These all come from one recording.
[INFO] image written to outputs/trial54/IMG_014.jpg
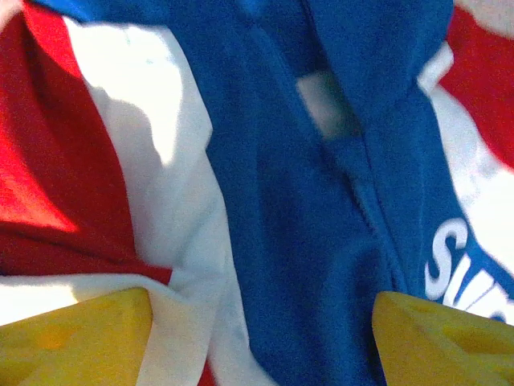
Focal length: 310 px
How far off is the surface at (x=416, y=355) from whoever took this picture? 2.7 in.
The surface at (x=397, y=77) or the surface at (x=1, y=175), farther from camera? The surface at (x=397, y=77).
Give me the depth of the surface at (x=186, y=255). 3.8 in.
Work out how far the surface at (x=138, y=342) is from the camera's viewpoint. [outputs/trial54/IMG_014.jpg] 3.4 in.
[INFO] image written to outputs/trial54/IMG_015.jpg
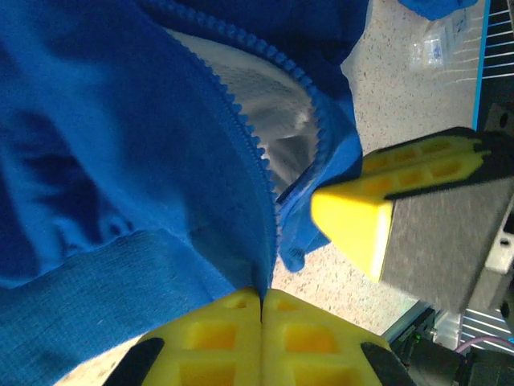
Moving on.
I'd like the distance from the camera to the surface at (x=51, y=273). 4.9 in.
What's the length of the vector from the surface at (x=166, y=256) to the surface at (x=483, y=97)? 26.9 in.
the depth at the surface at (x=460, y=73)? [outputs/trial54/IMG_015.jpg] 18.6 in.
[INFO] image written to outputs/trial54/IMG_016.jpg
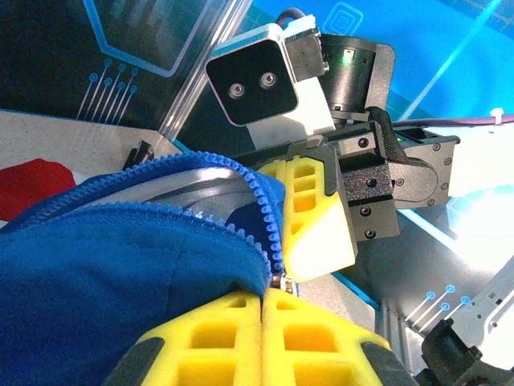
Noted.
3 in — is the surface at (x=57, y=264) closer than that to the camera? No.
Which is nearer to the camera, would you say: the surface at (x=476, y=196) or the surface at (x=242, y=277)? The surface at (x=242, y=277).
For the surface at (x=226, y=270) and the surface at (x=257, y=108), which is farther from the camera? The surface at (x=257, y=108).
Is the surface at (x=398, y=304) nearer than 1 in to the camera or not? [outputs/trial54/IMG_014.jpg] No.
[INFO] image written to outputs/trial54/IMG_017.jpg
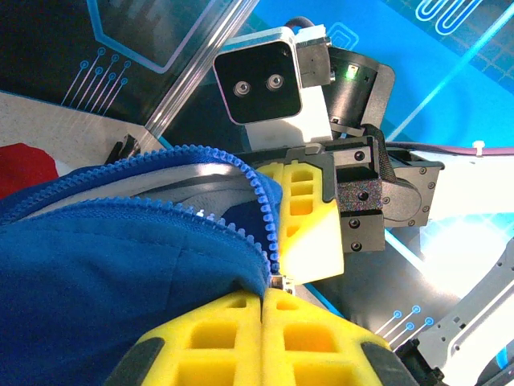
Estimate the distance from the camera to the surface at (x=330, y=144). 7.3 in.
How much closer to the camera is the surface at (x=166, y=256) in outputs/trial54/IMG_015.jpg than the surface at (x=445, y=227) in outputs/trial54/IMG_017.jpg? 21.4 in.
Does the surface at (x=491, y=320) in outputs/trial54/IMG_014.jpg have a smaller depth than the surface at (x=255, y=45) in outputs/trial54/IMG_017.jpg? Yes.
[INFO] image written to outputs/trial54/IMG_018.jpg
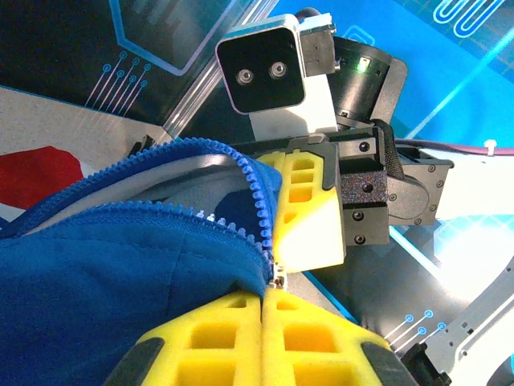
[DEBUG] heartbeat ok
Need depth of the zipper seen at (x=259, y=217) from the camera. 4.6 in.
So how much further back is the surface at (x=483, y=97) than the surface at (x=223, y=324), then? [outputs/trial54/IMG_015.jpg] 20.4 in.
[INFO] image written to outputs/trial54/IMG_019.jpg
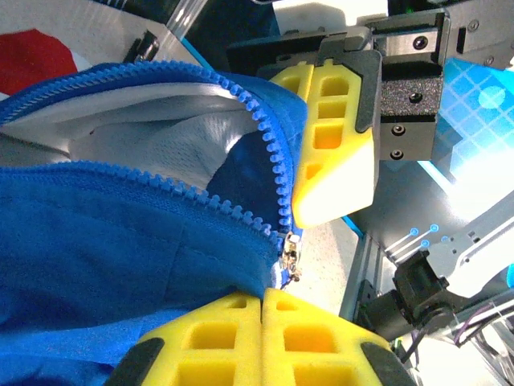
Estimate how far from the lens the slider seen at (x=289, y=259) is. 4.0 in.
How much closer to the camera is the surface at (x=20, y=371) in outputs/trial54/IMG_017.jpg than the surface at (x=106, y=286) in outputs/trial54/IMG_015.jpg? 1.8 in.
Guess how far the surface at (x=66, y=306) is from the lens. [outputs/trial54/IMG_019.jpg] 3.4 in.
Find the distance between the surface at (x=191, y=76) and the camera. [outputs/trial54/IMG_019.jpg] 3.9 in.
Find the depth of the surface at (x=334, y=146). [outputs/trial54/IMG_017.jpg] 7.3 in.
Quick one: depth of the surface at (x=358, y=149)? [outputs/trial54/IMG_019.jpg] 4.1 in.
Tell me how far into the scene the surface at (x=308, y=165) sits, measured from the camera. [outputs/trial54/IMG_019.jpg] 4.2 in.
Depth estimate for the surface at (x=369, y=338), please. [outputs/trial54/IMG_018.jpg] 2.5 in.
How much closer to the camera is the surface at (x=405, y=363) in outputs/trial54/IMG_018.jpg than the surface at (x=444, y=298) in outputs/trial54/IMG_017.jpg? 10.6 in.
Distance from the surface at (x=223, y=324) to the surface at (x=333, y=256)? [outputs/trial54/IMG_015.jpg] 8.7 in.
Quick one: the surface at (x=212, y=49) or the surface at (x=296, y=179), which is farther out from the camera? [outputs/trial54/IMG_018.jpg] The surface at (x=212, y=49).
